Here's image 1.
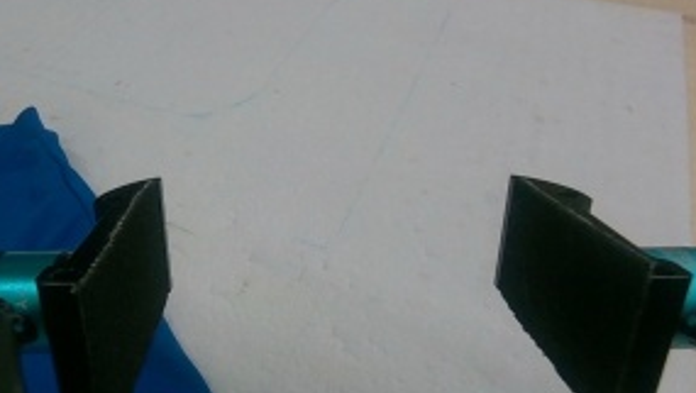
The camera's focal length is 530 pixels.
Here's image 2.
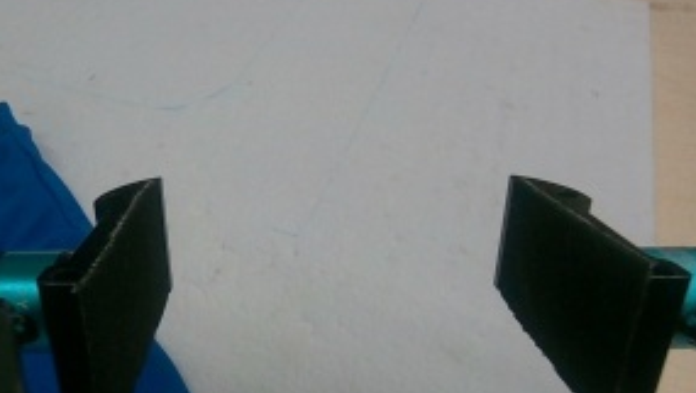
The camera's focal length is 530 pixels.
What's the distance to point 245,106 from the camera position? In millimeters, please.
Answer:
260mm.
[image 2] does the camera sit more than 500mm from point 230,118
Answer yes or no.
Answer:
No.
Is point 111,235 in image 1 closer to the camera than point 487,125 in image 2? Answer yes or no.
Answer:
Yes.
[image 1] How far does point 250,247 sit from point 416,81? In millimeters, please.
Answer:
135mm.
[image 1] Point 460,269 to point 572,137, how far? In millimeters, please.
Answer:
98mm.
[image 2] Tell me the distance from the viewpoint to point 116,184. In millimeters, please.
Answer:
218mm.
